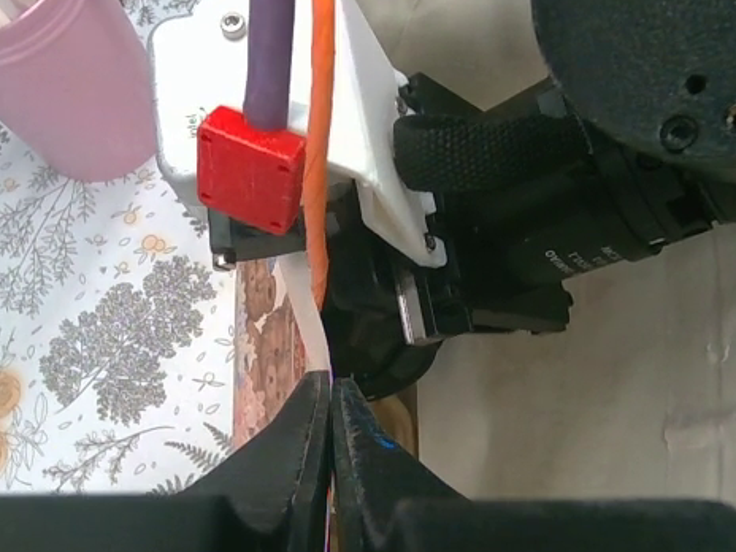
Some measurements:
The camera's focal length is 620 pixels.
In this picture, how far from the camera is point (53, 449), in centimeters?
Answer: 38.8 centimeters.
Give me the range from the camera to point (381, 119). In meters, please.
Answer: 0.151 meters.
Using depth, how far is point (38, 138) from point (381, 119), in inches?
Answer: 12.7 inches.
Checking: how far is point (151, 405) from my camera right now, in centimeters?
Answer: 39.7 centimeters.
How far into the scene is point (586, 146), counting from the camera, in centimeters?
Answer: 16.2 centimeters.
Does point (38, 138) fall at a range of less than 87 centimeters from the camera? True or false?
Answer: True.
